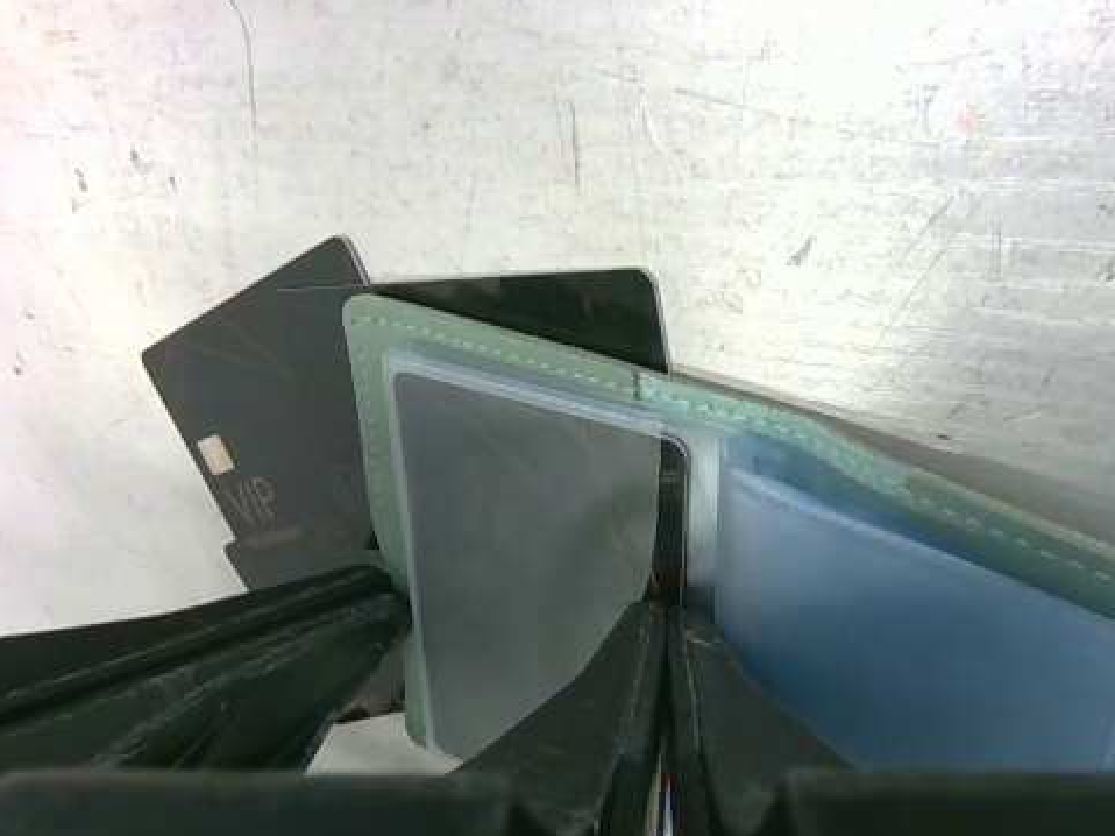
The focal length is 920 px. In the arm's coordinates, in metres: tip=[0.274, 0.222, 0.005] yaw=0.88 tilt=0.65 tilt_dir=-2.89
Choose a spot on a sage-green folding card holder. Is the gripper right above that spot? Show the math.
Sage-green folding card holder: pixel (936, 627)
Going straight down, the gripper lands at: (675, 613)
Gap right in the image ≈ 0.043 m
Gap up in the image ≈ 0.017 m
Image right, in the arm's axes = (cos(yaw), sin(yaw)) = (cos(0.88), sin(0.88)) = (0.637, 0.771)
Image up, in the arm's axes = (-sin(yaw), cos(yaw)) = (-0.771, 0.637)
Move = gap right * image right + gap up * image up = 0.043 * (0.637, 0.771) + 0.017 * (-0.771, 0.637) = (0.014, 0.044) m
Target = tip + move = (0.274, 0.222) + (0.014, 0.044) = (0.288, 0.266) m
Length of the move = sqrt(0.014^2 + 0.044^2) = 0.046 m
Lined up (within 0.02 m)? 0.046 >= 0.02, so no
